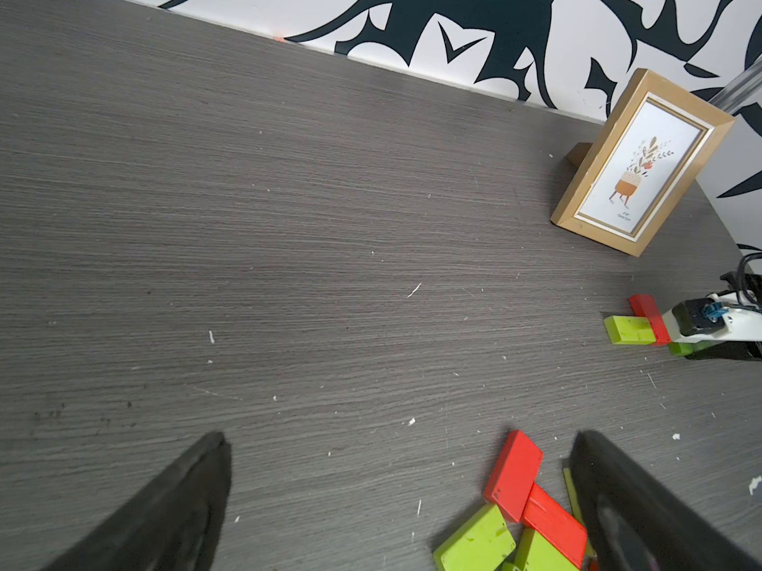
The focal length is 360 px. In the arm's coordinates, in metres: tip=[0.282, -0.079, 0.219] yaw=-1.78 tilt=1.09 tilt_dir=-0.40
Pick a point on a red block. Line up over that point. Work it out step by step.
Red block: at (507, 489)
Where the gripper would land: (297, 485)
Offset right in the image ≈ 0.168 m
Offset up in the image ≈ 0.000 m
Image right, in the arm's axes = (cos(yaw), sin(yaw)) = (cos(-1.78), sin(-1.78)) = (-0.208, -0.978)
Image up, in the arm's axes = (-sin(yaw), cos(yaw)) = (0.978, -0.208)
Move = offset right · image right + offset up · image up = 0.168 · (-0.208, -0.978) + 0.000 · (0.978, -0.208) = (-0.035, -0.164) m
Target = tip + move = (0.282, -0.079) + (-0.035, -0.164) = (0.247, -0.243) m
Distance to move = √((-0.035)² + (-0.164)²) = 0.168 m
Lined up already (within 0.02 m)? 0.168 ≥ 0.02, so no
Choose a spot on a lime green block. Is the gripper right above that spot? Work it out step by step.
Lime green block: at (468, 555)
Where the gripper would land: (297, 485)
Offset right in the image ≈ 0.127 m
Offset up in the image ≈ -0.039 m
Image right, in the arm's axes = (cos(yaw), sin(yaw)) = (cos(-1.78), sin(-1.78)) = (-0.208, -0.978)
Image up, in the arm's axes = (-sin(yaw), cos(yaw)) = (0.978, -0.208)
Move = offset right · image right + offset up · image up = 0.127 · (-0.208, -0.978) + (-0.039) · (0.978, -0.208) = (-0.065, -0.116) m
Target = tip + move = (0.282, -0.079) + (-0.065, -0.116) = (0.217, -0.195) m
Distance to move = √((-0.065)² + (-0.116)²) = 0.133 m
Lined up (within 0.02 m)? 0.133 ≥ 0.02, so no
